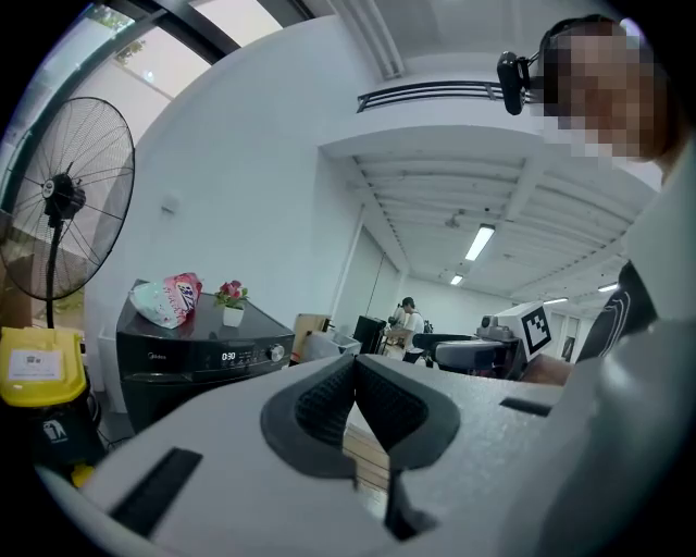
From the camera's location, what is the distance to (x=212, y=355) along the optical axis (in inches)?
13.78

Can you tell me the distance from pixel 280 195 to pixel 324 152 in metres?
0.751

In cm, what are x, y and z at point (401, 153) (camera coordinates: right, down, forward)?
(56.7, -135.3, 153.5)

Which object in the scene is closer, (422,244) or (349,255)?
(349,255)

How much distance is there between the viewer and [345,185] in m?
1.964

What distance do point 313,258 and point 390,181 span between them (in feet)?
4.831

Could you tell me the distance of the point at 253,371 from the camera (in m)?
0.470

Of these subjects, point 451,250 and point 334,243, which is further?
point 451,250

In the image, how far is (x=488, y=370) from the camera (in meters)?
0.153

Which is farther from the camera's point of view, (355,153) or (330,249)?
(330,249)

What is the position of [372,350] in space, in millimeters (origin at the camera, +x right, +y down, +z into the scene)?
(369, 1273, 2621)

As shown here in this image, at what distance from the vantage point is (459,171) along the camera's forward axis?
1443 millimetres

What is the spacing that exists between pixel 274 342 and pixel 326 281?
1.519 meters

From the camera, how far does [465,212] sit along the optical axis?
199.0 centimetres

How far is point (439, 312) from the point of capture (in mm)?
5065

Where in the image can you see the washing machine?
[185,370]

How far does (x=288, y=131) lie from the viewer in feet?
3.582

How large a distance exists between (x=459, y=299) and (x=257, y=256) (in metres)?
5.861
